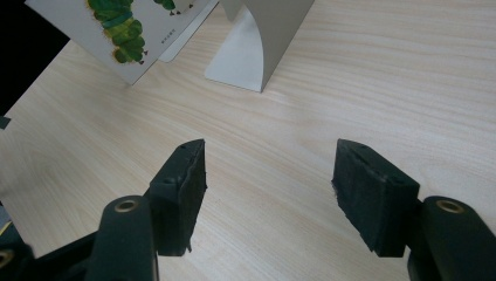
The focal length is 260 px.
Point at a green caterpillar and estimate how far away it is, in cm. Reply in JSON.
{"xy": [123, 28], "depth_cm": 30.6}
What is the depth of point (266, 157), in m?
0.23
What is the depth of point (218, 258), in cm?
20.5
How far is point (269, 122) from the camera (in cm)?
24.1
